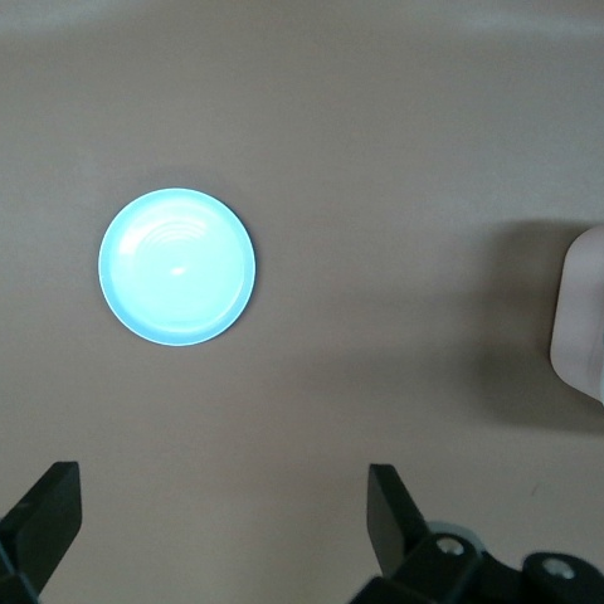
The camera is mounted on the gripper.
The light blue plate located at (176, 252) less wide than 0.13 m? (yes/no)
no
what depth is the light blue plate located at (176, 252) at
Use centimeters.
~58.5 cm
